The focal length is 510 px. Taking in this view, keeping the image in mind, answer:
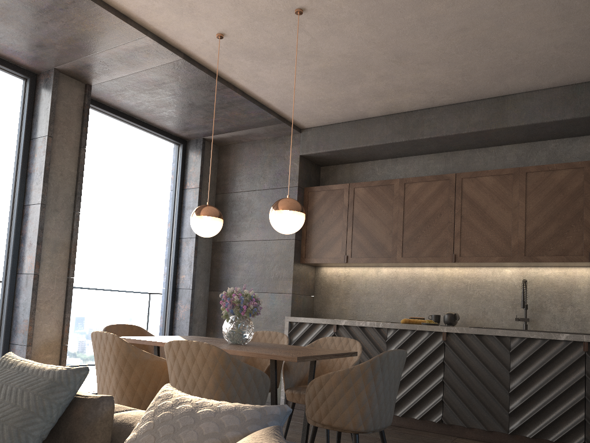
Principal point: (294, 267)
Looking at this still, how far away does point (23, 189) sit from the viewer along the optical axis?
447cm

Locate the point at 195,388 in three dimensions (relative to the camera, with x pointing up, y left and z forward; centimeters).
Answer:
(-61, 50, 256)

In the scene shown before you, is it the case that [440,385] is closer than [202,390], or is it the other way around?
[202,390]

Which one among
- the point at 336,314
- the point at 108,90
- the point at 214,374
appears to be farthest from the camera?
the point at 336,314

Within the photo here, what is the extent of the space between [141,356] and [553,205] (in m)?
3.63

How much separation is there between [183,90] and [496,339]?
11.8 ft

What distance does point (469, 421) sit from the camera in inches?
173

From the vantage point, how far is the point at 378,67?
13.8 ft

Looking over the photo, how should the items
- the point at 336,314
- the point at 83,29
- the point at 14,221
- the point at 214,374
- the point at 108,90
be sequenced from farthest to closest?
1. the point at 336,314
2. the point at 108,90
3. the point at 14,221
4. the point at 83,29
5. the point at 214,374

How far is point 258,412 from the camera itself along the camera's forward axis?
1480 millimetres

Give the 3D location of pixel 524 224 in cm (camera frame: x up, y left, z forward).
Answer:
(39, -204, 452)

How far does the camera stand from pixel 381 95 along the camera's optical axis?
474 cm

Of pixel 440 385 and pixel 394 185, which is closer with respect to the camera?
pixel 440 385

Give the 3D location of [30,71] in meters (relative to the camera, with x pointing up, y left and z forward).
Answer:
(1.74, 2.35, 4.52)

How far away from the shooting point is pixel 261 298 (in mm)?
5771

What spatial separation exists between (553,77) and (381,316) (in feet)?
9.04

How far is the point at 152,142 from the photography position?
5778mm

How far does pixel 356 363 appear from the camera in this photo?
353 cm

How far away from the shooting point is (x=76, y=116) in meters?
4.65

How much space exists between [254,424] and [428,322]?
3641mm

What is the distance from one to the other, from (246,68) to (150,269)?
2.53 m

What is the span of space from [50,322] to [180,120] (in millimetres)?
2511

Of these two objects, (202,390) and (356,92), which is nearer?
(202,390)
